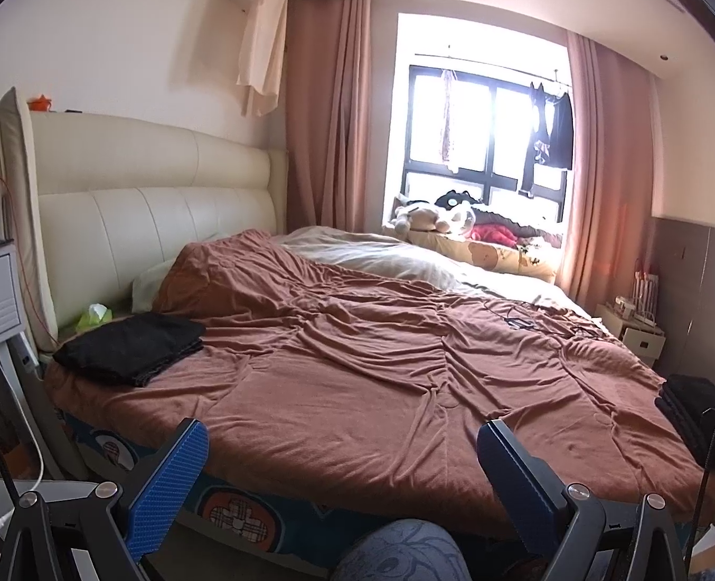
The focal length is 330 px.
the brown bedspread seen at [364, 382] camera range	0.6 m
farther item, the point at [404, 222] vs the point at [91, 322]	the point at [404, 222]
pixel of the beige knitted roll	no beige knitted roll in this image
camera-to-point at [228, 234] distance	1.4 m
